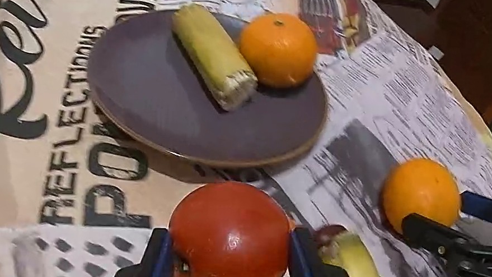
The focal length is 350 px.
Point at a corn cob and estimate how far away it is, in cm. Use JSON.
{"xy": [224, 70], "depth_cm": 24.6}
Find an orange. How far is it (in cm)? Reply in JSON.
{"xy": [277, 45], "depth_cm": 25.9}
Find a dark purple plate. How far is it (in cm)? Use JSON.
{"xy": [143, 82], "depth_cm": 25.7}
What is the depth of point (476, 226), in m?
0.24
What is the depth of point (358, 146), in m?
0.27
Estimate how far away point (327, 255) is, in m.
0.19
